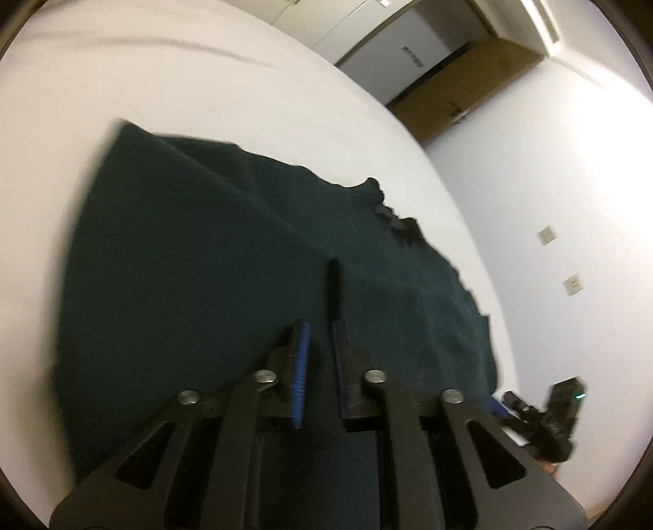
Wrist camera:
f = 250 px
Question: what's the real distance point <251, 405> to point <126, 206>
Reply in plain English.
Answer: The actual distance between point <251, 405> and point <126, 206> is close to 13 cm.

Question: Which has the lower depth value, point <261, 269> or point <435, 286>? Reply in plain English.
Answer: Between point <435, 286> and point <261, 269>, the nearer to the camera turns out to be point <261, 269>.

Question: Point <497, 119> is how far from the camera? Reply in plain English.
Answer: The camera is separated from point <497, 119> by 169 cm.

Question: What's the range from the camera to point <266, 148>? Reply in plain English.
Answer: The picture puts point <266, 148> at a depth of 26 cm.

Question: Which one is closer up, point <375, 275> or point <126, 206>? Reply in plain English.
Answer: From the camera's viewpoint, the closer of point <375, 275> and point <126, 206> is point <126, 206>.

